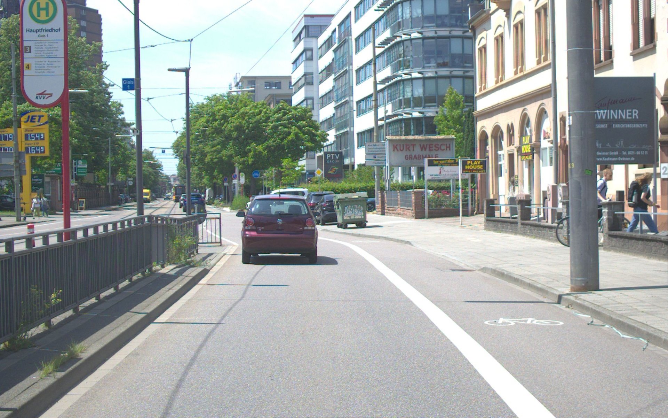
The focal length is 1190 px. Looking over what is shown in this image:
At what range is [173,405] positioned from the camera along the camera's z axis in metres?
8.50

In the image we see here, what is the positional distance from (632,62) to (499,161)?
2306 cm

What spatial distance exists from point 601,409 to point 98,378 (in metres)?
4.04

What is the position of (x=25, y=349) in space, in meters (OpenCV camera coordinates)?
(-2.62, 1.23, 10.21)

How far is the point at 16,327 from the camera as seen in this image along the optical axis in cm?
1017

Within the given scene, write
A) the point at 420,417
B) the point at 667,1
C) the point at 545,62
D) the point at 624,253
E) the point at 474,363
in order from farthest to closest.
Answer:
the point at 545,62 → the point at 667,1 → the point at 624,253 → the point at 474,363 → the point at 420,417

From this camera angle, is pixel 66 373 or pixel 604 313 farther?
pixel 604 313

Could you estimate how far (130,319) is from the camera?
13.1m

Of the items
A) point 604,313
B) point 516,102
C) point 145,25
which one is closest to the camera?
point 604,313

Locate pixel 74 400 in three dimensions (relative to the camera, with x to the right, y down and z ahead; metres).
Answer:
(-1.88, 1.42, 8.71)

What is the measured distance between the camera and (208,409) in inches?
332

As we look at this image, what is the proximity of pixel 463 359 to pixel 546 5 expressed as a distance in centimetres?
3589

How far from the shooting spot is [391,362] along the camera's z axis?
1069cm

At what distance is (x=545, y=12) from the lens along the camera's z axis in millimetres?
45191

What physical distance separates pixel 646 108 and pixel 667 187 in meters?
2.07

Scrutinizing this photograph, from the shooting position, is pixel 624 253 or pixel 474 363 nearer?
pixel 474 363

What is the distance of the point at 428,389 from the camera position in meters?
9.30

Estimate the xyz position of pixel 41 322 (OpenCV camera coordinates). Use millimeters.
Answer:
(-2665, 1072, 10968)

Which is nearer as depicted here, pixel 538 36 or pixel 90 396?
pixel 90 396

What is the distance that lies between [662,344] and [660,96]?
1937 centimetres

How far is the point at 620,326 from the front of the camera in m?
13.5

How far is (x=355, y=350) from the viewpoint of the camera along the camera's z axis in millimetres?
11438

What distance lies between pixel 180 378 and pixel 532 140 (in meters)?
39.9
